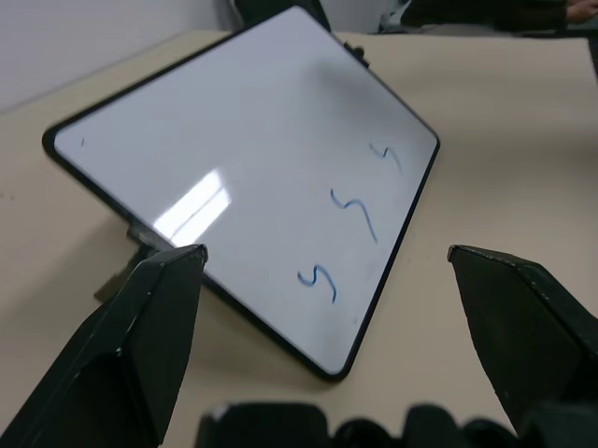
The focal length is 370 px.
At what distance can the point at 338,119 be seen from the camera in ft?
0.981

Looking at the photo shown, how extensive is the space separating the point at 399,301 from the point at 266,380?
97 millimetres

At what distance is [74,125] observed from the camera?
17.5 cm

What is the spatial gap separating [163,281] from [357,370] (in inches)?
6.36

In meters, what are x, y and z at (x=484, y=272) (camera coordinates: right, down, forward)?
(0.044, 0.011, 0.087)

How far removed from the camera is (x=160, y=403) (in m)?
0.068

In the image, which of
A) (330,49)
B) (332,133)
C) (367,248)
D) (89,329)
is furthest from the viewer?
(330,49)

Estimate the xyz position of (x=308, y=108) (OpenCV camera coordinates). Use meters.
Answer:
(0.007, -0.090, 0.284)

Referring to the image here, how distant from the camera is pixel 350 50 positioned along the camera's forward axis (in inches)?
14.35

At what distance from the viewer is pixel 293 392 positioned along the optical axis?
0.196 m

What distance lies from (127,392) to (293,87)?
10.36 inches

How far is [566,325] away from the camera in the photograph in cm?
6.2

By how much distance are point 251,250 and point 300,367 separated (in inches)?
2.81

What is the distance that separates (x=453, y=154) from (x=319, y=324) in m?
0.238

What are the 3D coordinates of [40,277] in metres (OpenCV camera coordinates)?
(-0.187, 0.038, 0.263)

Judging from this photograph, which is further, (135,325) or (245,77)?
(245,77)

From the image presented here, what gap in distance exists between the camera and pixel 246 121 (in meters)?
0.240

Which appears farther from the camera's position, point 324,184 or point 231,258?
point 324,184

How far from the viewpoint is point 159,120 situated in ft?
0.668

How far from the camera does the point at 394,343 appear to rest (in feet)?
0.708

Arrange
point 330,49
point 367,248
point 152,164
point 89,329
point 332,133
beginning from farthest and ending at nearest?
point 330,49 → point 332,133 → point 367,248 → point 152,164 → point 89,329

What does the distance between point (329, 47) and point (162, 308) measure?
33.4 centimetres
